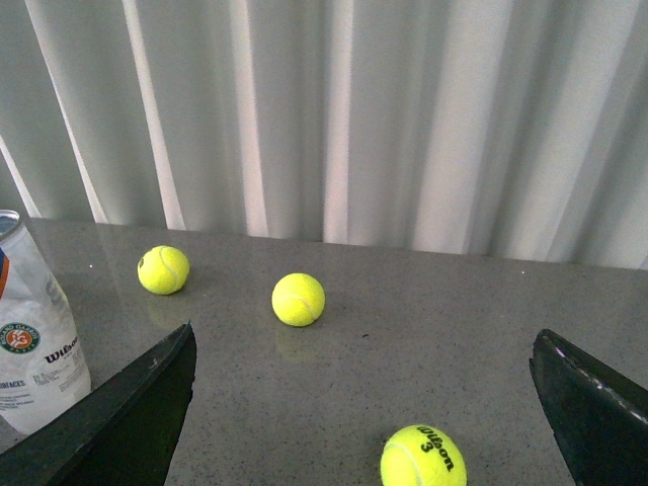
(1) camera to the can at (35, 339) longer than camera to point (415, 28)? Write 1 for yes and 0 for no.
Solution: 0
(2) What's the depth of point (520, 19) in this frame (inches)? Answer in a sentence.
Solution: Point (520, 19) sits 20 inches from the camera.
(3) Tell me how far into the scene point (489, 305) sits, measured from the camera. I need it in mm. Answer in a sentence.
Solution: In camera coordinates, point (489, 305) has a depth of 578 millimetres.
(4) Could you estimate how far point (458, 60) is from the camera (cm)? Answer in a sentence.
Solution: The distance between the lens and point (458, 60) is 55 centimetres.
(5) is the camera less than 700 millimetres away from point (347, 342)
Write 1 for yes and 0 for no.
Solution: 1
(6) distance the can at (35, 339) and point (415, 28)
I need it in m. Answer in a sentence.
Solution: From the can at (35, 339) to point (415, 28) it is 0.57 metres.
